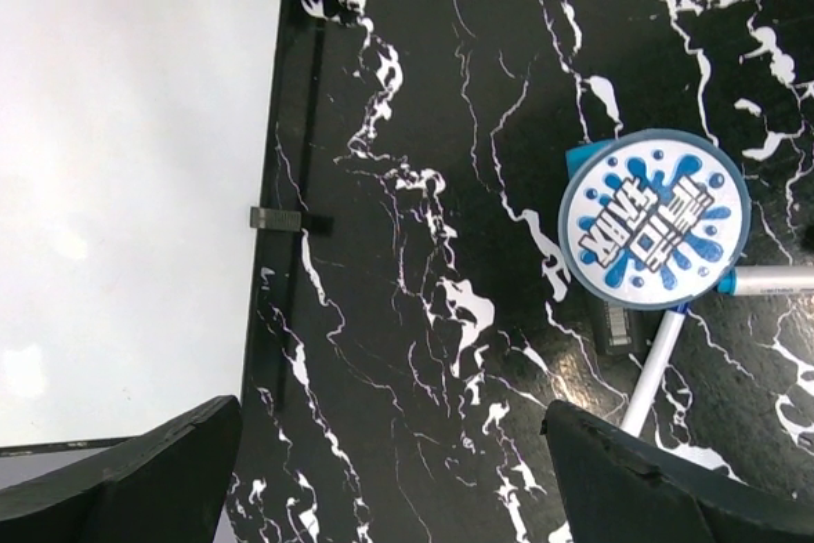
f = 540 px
1. With respect to the gripper, is the round blue tape-like roll located on the left or on the right?
Right.
2. How far does the round blue tape-like roll lie from the point of view of this shot?
Approximately 0.193 meters.
